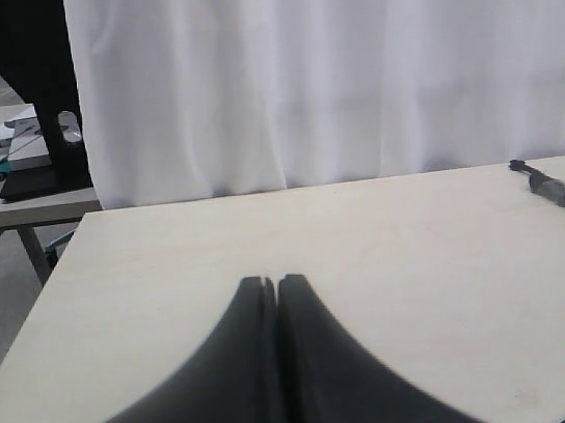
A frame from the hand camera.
**Question:** how far is it the knot at column 549, row 185 to the point at column 489, row 411
Report lengths in m.
**Answer:** It comes to 0.365m.

**Question:** the camera and the point at column 115, row 120 less than 0.3m apart? Write 1 for yes and 0 for no.
**Answer:** 0

**Question:** which of the knot at column 549, row 185 and the point at column 501, row 248 does the camera see from farther away
**Answer:** The knot at column 549, row 185 is the more distant one.

**Question:** does the point at column 100, row 30 sit further than 1m away from the lens
Write 1 for yes and 0 for no.
**Answer:** 0

**Question:** Say which is nearer to the lens: the point at column 132, row 177 or the point at column 229, row 263.
**Answer:** the point at column 229, row 263

